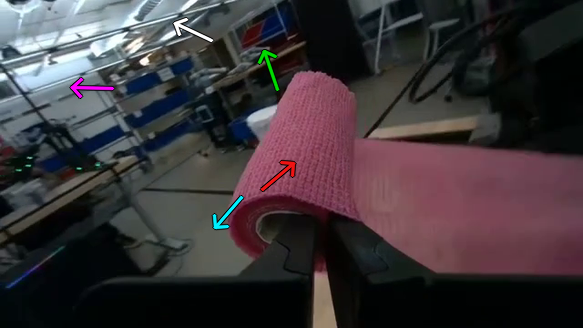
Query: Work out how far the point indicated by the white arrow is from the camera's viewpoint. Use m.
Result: 5.52 m.
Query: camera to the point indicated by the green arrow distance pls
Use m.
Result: 4.04 m.
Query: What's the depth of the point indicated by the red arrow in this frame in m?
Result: 0.10 m.
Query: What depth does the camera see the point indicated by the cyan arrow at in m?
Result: 2.49 m.
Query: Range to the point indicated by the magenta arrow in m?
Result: 4.38 m.
